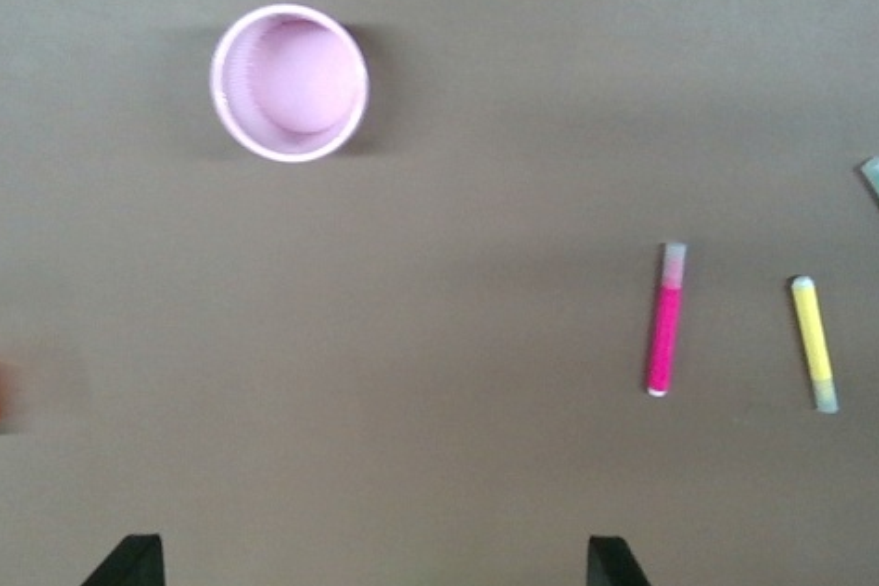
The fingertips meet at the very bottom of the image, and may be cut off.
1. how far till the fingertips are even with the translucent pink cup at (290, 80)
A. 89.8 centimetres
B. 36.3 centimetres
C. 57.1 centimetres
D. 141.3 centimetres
B
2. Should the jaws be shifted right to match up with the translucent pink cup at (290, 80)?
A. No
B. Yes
A
